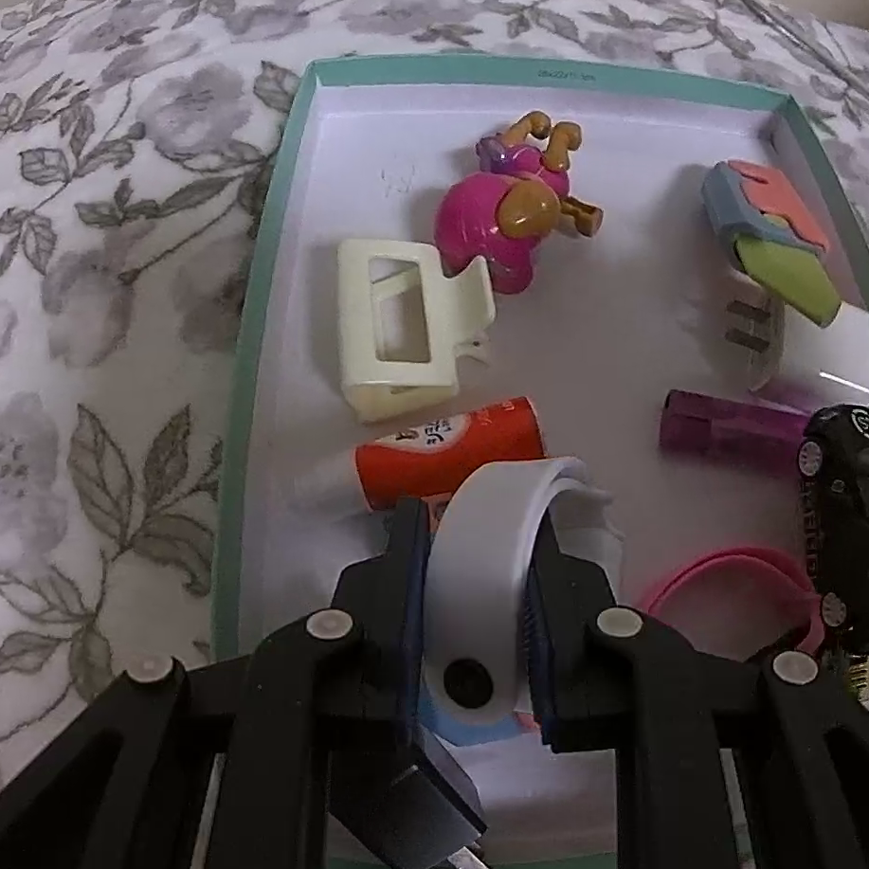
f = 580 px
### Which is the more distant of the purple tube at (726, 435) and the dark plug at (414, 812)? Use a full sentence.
Checking the purple tube at (726, 435) against the dark plug at (414, 812), the farther from the camera turns out to be the purple tube.

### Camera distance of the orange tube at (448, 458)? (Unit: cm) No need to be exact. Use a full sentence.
From where the picture was taken, the orange tube at (448, 458) is about 15 cm away.

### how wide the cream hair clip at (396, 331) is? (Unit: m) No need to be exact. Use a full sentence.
To fit around the cream hair clip at (396, 331), the fingers should spread 0.04 m.

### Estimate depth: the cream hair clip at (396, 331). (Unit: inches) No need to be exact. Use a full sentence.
The cream hair clip at (396, 331) lies at roughly 7 in from the camera.

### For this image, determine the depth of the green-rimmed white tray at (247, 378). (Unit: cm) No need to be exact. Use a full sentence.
Along the camera's viewing axis, the green-rimmed white tray at (247, 378) is 17 cm out.

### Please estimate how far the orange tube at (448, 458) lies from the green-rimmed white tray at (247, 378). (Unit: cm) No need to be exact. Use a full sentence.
A straight line from the orange tube at (448, 458) to the green-rimmed white tray at (247, 378) would be 7 cm long.

